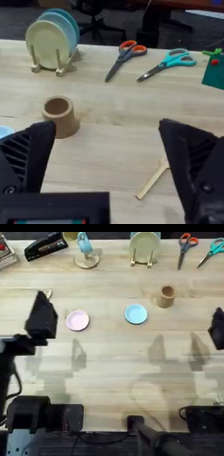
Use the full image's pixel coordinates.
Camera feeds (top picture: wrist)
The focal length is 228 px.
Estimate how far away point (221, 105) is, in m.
0.500
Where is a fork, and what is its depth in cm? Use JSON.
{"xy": [153, 178], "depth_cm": 37.2}
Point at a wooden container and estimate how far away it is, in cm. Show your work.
Position in the image: (58, 115)
Opposite edges: (53, 96), (67, 136)
Span in pixels = √((67 - 53)² + (136 - 96)²) = 42 px
Physical span ≈ 7.9 cm
Distance from the camera = focal length × physical span / span in pixels = 228 × 7.9 / 42 = 42.9 cm
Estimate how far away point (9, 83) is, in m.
0.546
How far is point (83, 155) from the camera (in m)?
0.406
